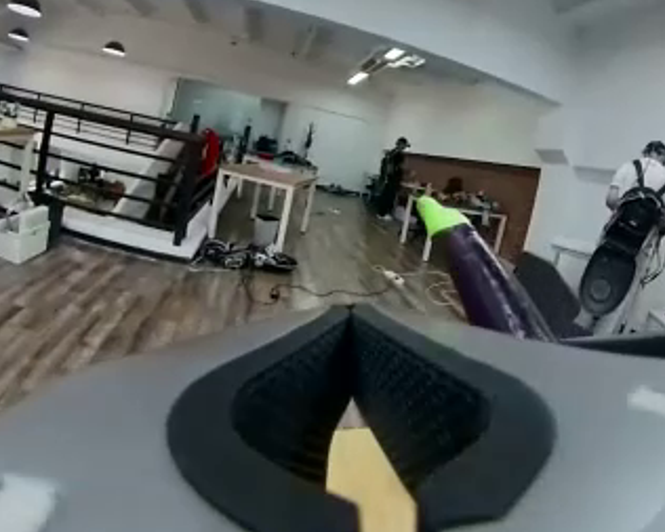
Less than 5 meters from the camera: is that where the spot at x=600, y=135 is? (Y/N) Y
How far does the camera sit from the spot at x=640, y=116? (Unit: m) 2.103 meters
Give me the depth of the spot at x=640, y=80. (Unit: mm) 1989 millimeters
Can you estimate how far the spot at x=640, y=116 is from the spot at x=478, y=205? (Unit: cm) 233.9 centimeters
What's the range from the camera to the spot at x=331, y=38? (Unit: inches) 170.2 inches
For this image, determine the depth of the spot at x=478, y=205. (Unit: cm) 416.2 centimeters
